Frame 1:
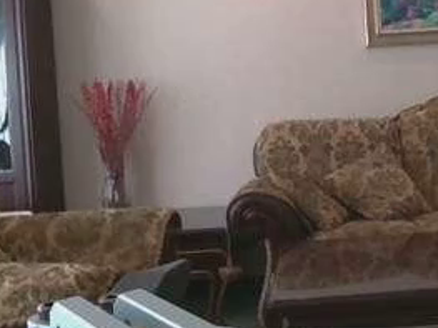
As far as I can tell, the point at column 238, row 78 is 3.74 m from the camera.
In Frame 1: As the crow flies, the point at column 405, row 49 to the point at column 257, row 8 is 0.88 m.
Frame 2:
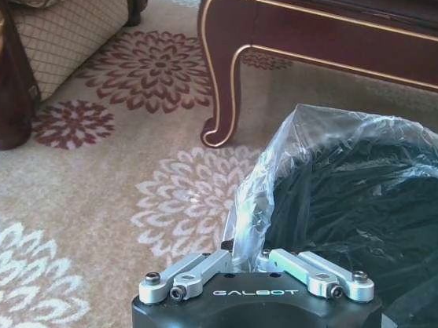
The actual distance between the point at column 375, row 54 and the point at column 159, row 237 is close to 0.59 m.
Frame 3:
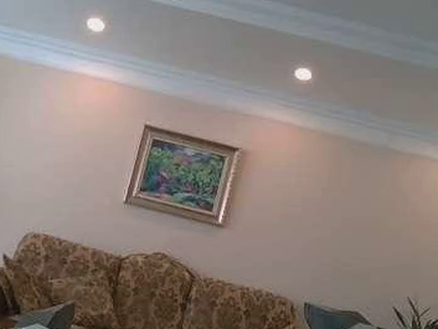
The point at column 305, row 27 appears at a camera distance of 3.09 m.
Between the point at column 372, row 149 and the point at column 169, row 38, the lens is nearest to the point at column 169, row 38.
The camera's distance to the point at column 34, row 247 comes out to 3.29 m.
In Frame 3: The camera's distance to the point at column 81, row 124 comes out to 3.82 m.
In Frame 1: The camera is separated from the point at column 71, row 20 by 3.83 m.
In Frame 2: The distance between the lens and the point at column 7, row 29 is 0.67 m.
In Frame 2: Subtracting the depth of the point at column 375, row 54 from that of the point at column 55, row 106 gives 0.31 m.
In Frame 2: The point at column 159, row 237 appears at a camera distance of 0.67 m.
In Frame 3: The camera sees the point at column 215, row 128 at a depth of 3.95 m.
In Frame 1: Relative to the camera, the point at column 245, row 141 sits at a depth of 3.75 m.
